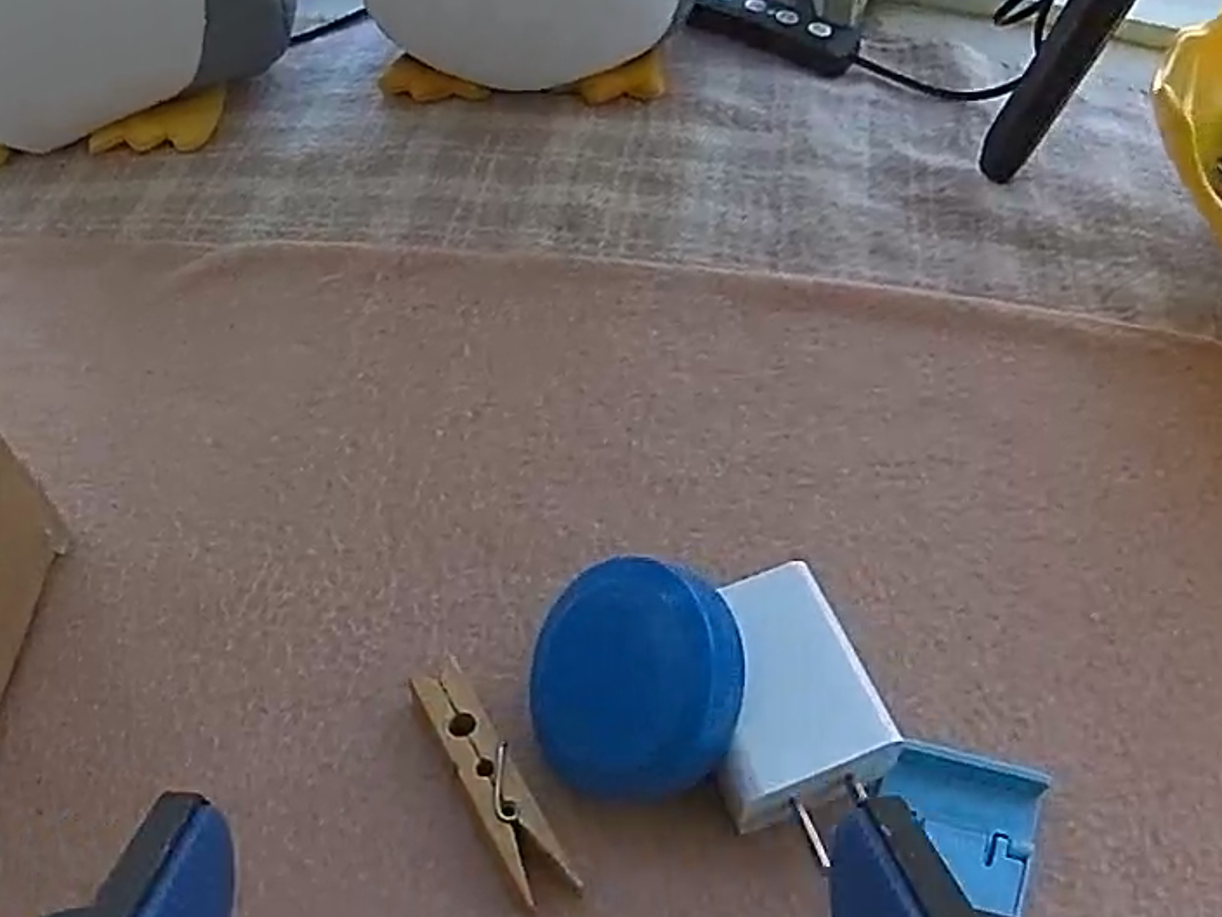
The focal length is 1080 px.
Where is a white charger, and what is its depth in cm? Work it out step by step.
Pixel: (802, 699)
Opposite edges: (726, 584), (826, 796)
Size in pixels = √((826 − 726)² + (796 − 584)²) = 234 px
True size ≈ 4.9 cm
Depth = focal length × true size / size in pixels = 1080 × 4.9 / 234 = 22.6 cm
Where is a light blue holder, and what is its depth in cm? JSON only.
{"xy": [990, 834], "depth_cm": 20.5}
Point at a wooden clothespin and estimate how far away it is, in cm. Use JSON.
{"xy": [499, 785], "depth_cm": 21.5}
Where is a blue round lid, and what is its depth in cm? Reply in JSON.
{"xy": [637, 681], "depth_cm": 20.6}
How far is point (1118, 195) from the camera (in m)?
0.309
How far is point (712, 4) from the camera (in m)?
0.371
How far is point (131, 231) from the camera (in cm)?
35.0
